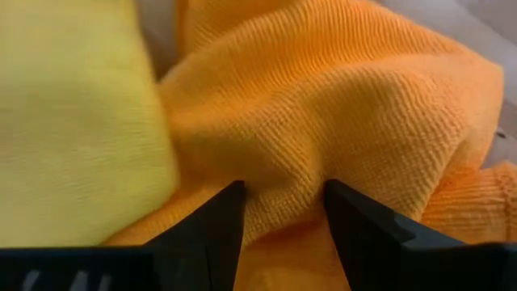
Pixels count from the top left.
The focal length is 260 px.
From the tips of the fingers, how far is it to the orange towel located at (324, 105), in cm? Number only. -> 3.8
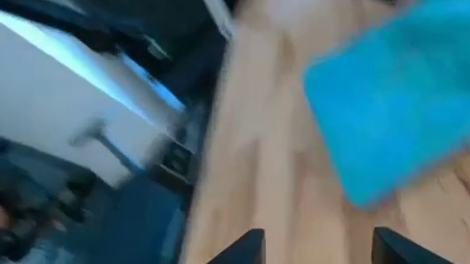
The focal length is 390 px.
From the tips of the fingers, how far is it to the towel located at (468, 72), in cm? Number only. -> 17.6
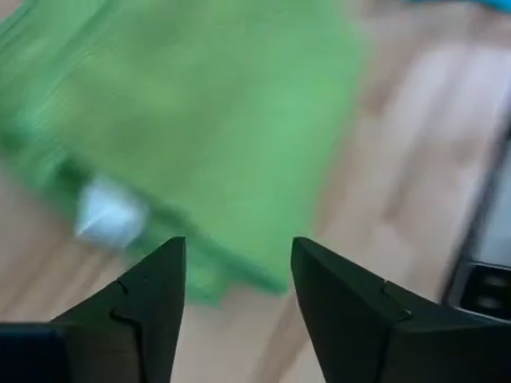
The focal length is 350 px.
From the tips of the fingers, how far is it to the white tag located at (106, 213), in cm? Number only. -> 7.7
